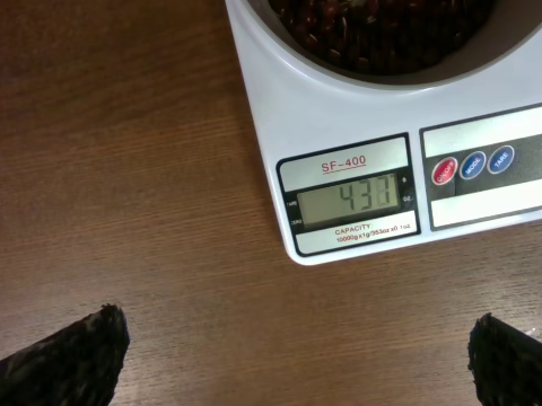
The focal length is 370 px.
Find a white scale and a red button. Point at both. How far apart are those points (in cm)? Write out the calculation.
White scale: pixel (403, 168), depth ≈ 18.8 cm
Red button: pixel (446, 168), depth ≈ 18.8 cm
Difference in the image plane ≈ 2.2 cm
Depth difference = 18.8 - 18.8 = 0.0 cm
Total distance = √(difference in the image plane² + depth difference²) = √(2.2² + 0.0²) = 2.2 cm
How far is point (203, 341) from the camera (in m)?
0.231
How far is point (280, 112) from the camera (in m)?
0.180
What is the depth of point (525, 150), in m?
0.185
